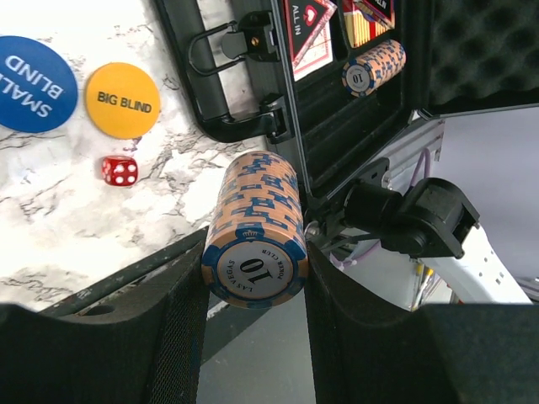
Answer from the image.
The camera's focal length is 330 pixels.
I need the width of the yellow disc seen at (x=122, y=94). -> Looks like 46 mm.
What's the minimum gripper opening that fits around the red die seen at (x=119, y=168)? -> My estimate is 22 mm.
